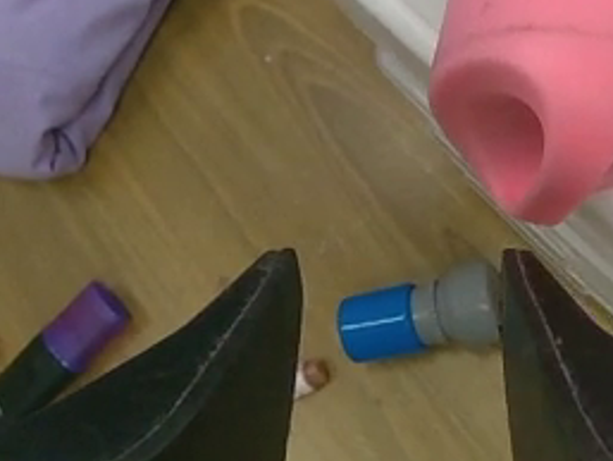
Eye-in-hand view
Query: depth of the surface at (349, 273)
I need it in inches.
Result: 16.1 in.
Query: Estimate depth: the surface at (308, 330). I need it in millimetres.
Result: 412 mm.
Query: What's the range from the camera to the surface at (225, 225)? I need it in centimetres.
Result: 43.7 cm.
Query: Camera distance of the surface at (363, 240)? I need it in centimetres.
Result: 41.1 cm.
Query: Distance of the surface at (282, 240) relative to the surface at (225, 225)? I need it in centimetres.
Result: 3.0 cm.
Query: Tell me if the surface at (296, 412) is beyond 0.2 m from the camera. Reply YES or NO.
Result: YES.
